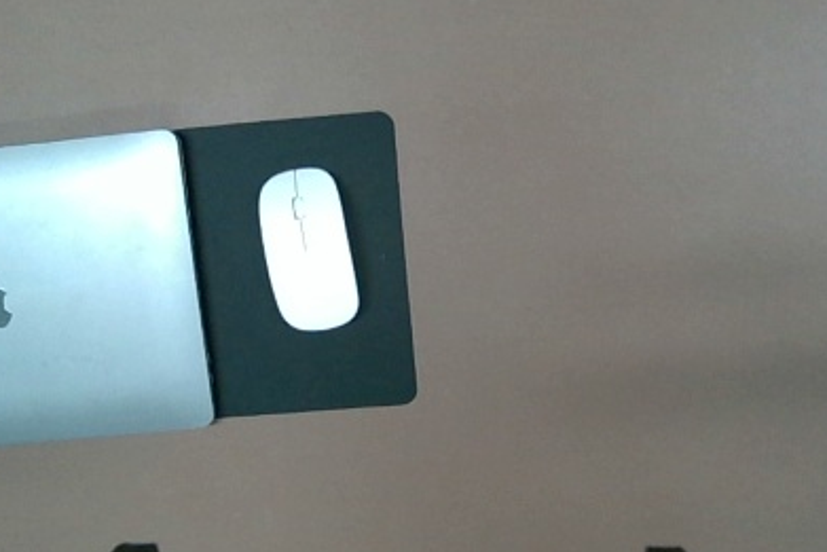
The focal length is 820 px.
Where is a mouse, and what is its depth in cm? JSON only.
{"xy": [311, 248], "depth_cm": 56.7}
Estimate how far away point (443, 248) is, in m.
0.58
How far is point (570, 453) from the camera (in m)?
0.59
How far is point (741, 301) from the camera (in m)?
0.58
